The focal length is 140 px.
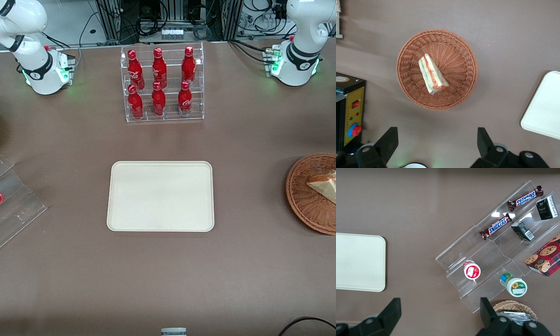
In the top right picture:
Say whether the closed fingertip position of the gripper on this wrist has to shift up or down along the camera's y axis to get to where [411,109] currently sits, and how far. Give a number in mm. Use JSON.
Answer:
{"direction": "down", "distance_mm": 51}

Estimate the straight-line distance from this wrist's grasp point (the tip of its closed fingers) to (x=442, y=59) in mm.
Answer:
377

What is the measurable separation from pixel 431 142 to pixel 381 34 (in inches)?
20.06

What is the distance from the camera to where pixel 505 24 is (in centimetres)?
47.9

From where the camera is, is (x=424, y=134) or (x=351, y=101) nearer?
(x=351, y=101)

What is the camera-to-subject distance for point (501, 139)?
2.011ft

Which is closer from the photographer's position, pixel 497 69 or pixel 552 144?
pixel 497 69

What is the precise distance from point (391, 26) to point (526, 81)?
1.821ft

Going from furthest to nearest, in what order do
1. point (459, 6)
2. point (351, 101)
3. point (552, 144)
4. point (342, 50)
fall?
point (552, 144) → point (342, 50) → point (351, 101) → point (459, 6)

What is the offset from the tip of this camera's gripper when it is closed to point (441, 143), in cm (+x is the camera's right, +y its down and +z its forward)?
(-2.5, 22.1, 47.5)

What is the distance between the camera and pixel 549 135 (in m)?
0.589

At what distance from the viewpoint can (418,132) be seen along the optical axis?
0.628 meters

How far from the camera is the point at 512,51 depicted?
19.84 inches

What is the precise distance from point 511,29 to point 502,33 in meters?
0.033

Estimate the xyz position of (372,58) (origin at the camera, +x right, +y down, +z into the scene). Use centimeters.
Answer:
(-30.8, -10.8, 54.2)

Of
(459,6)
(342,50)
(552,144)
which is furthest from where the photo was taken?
(552,144)

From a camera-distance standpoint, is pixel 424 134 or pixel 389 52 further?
pixel 424 134

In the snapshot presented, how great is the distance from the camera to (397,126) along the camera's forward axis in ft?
2.054

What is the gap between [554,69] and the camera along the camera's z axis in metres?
0.512

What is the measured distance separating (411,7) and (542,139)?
76.7cm

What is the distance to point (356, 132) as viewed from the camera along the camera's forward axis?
0.552 metres

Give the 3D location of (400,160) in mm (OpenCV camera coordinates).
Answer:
(-245, 379, 682)

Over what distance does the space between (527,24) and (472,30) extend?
0.192 m

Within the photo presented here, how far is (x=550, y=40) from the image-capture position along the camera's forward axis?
48.5 centimetres

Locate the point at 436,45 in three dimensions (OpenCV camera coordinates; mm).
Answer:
(-47, -150, 501)

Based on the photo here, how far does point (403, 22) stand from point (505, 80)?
1.461ft

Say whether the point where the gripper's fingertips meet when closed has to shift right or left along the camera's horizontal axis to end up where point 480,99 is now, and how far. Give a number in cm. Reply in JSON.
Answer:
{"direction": "right", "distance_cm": 14.4}
